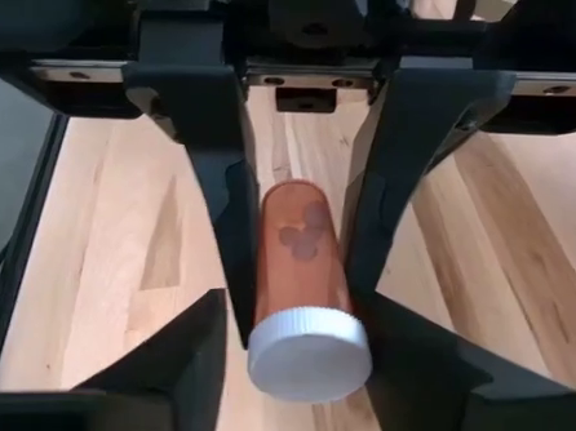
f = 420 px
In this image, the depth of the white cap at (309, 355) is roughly 8.7 cm.
